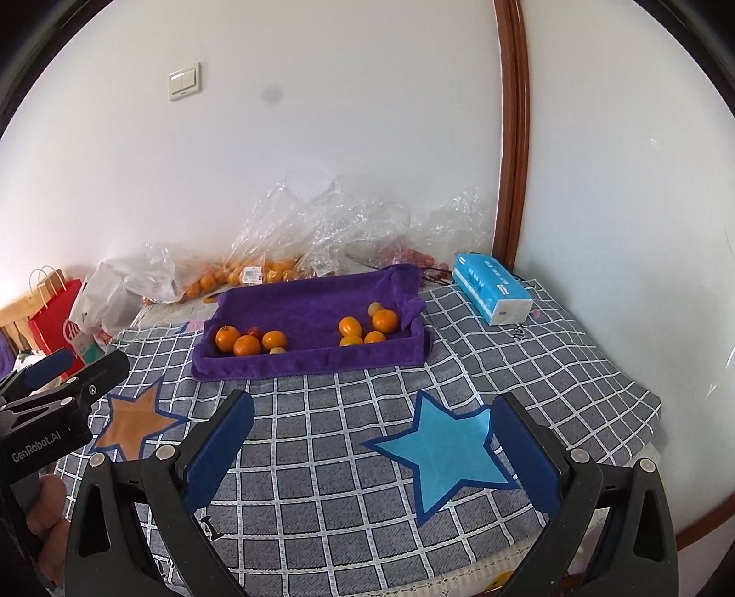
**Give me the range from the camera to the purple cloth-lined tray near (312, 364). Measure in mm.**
373 mm

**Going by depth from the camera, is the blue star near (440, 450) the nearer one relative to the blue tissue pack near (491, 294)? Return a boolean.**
true

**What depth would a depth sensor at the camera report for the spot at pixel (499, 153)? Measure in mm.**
607 mm

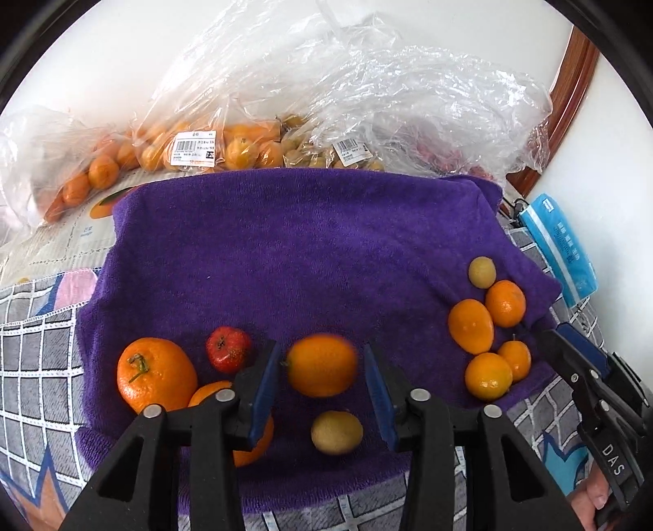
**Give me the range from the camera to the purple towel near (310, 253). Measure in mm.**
179 mm

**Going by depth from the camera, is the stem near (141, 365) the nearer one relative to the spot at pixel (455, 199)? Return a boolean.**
true

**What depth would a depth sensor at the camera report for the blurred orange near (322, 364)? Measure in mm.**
102 mm

